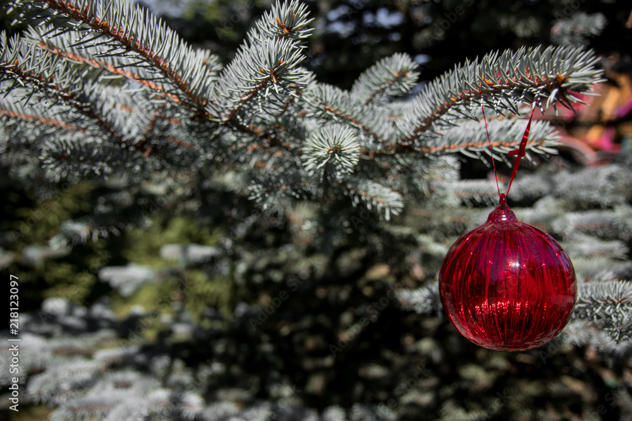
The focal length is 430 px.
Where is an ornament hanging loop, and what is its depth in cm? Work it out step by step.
Pixel: (514, 152)
Endpoints: (502, 201), (533, 104)
Span in pixels = √((533 - 502)² + (201 - 104)²) = 102 px
True span ≈ 5.9 cm
Distance from the camera = focal length · true span / span in pixels = 430 · 5.9 / 102 = 24.9 cm
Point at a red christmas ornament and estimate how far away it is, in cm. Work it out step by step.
Pixel: (507, 283)
Endpoints: (513, 349), (530, 122)
Span in pixels = √((530 - 513)² + (349 - 122)²) = 228 px
True span ≈ 13.4 cm
Distance from the camera = focal length · true span / span in pixels = 430 · 13.4 / 228 = 25.3 cm
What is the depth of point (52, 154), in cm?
30.7
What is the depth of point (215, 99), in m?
0.272
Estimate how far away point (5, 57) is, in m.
0.243
